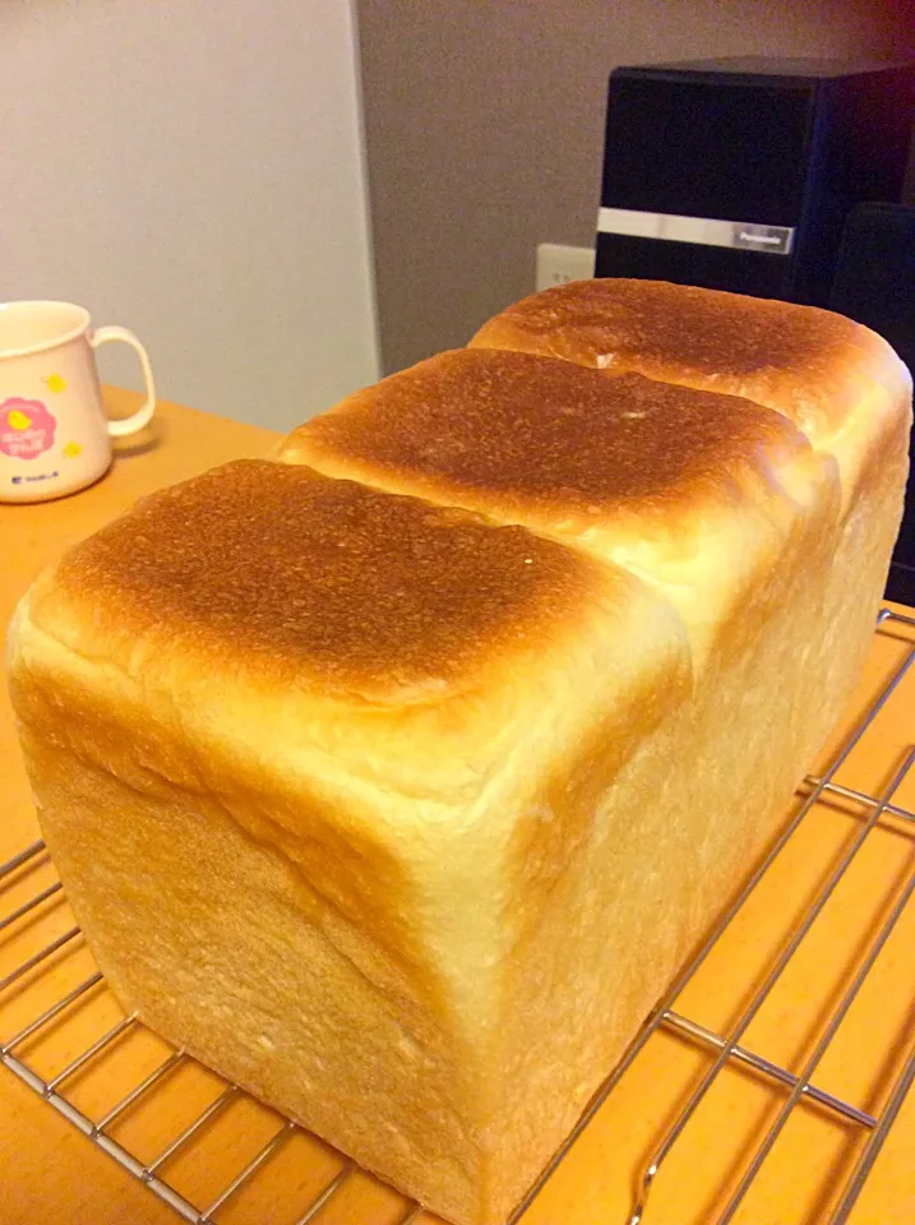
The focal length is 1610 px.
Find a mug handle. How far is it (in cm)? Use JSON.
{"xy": [147, 379], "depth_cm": 77.2}
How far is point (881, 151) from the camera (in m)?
0.711
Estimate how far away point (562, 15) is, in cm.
87.0
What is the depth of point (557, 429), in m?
0.503
